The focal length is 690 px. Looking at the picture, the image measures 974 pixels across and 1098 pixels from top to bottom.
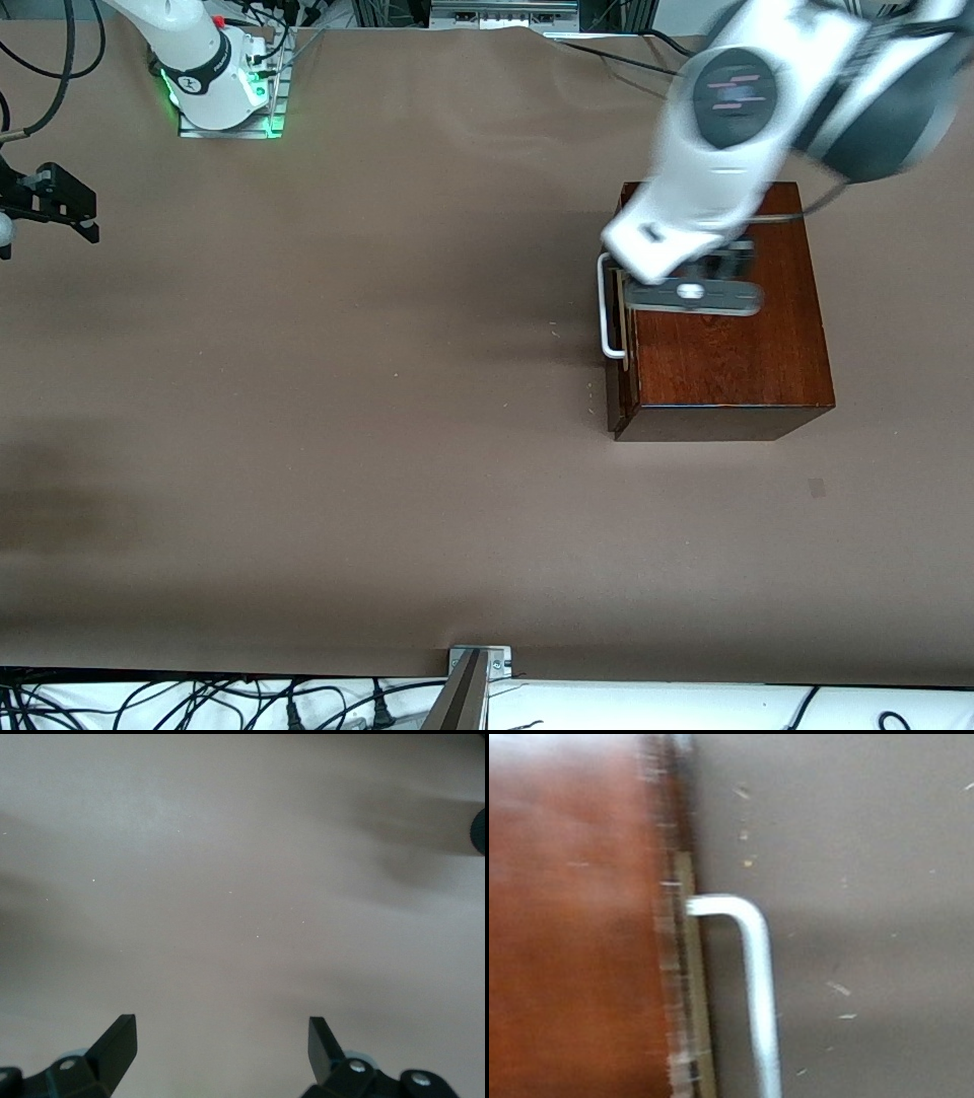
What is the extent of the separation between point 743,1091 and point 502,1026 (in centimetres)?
26.2

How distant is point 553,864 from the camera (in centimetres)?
24.8

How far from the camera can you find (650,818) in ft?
0.808

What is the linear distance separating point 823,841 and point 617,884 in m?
0.232

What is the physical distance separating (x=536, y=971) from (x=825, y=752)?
10.35 inches

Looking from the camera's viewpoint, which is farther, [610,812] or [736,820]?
[736,820]

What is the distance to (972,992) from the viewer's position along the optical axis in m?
0.479

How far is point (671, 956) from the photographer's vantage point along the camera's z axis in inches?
10.12

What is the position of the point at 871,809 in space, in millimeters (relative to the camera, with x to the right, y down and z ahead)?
(86, -66, 454)

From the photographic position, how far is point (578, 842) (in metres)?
0.247

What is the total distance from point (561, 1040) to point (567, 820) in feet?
0.278

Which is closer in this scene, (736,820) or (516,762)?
(516,762)

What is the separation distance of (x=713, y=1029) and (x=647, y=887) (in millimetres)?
246

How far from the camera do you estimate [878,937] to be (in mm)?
470

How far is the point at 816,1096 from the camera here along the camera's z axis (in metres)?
0.491

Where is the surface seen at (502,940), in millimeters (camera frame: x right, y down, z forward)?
(-87, 9, 253)

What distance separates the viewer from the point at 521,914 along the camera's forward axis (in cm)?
25.1

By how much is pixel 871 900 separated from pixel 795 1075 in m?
0.131

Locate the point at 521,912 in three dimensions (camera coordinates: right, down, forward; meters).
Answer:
(-0.079, -0.001, 0.251)

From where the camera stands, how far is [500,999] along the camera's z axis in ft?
0.842
